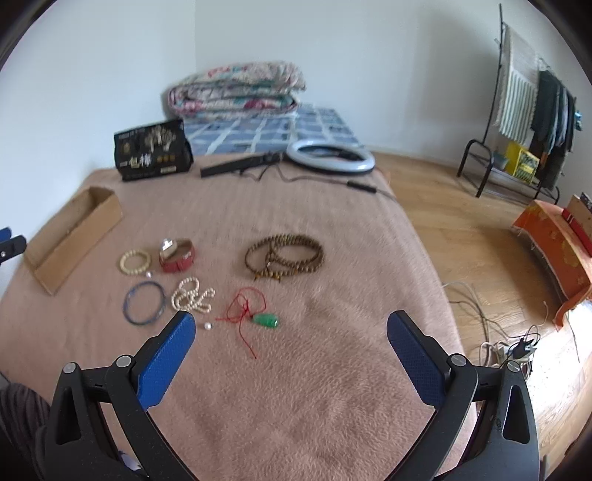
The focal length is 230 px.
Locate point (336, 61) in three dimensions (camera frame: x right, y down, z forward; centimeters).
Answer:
(30.5, -125.0, 115.2)

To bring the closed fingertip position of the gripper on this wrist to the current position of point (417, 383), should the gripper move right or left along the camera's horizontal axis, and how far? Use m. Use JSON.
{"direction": "right", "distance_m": 0.050}

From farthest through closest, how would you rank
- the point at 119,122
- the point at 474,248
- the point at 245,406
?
the point at 474,248
the point at 119,122
the point at 245,406

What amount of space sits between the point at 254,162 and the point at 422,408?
23.16 inches

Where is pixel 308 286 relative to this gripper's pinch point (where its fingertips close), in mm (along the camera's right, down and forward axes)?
(22, 16, 165)

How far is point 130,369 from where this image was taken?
5.8 centimetres

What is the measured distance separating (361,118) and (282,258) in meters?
1.556

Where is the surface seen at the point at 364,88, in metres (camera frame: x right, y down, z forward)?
(0.517, -1.118, 1.271)

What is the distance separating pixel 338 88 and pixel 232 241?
1502 mm

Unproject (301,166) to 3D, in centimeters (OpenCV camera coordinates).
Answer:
(2.7, -20.3, 55.7)

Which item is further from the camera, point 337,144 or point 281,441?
point 337,144

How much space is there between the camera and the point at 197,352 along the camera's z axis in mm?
220

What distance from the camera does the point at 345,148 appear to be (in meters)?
0.661

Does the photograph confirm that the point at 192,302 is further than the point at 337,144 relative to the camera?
No

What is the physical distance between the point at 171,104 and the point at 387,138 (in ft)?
4.975

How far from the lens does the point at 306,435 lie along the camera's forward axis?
161 mm

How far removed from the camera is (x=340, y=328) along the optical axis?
9.76 inches

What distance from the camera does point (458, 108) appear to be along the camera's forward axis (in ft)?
4.000

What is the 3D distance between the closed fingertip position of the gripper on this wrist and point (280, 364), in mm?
124

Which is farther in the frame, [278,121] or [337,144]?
[278,121]

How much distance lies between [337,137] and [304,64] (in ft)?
2.841

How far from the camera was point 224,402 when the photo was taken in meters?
0.182

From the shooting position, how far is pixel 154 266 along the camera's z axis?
0.307 metres

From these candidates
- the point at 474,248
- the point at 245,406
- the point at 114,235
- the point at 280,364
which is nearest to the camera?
the point at 245,406

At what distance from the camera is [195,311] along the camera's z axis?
0.259m

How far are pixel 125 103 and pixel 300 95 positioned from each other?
87.7cm

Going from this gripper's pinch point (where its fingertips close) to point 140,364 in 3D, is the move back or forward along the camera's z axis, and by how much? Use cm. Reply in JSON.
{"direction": "back", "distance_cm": 6.7}
